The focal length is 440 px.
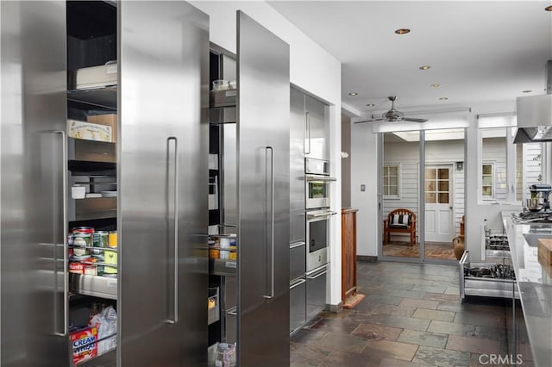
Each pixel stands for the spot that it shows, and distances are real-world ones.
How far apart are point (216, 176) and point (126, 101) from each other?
42.7 inches

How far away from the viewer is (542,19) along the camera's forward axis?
3502 mm

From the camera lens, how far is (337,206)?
15.4 ft

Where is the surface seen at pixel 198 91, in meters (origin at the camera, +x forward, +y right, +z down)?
(2.10, -0.36, -0.43)

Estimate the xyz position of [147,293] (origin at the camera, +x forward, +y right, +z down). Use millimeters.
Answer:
(1742, -507, 432)

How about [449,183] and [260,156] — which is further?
[449,183]

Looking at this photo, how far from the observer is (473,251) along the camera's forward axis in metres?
7.25

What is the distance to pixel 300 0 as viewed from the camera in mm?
3180

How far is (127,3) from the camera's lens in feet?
5.37

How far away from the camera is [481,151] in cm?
724

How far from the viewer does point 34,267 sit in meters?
1.48

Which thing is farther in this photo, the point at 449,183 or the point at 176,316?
the point at 449,183

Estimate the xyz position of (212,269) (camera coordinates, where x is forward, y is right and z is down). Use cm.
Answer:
(225, -32, 44)

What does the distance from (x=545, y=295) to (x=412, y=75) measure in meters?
4.65

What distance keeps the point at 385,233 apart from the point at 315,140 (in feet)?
14.1

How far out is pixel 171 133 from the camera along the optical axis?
189cm

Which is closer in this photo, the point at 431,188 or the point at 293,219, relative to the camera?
the point at 293,219

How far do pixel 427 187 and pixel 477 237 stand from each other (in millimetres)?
1158

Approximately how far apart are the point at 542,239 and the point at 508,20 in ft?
8.38

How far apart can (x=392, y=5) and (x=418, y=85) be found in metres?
2.94

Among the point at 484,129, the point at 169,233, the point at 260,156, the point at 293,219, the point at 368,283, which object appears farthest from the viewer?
the point at 484,129

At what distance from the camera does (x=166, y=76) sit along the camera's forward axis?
1868mm

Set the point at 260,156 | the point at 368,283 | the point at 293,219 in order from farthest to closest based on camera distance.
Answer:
the point at 368,283
the point at 293,219
the point at 260,156
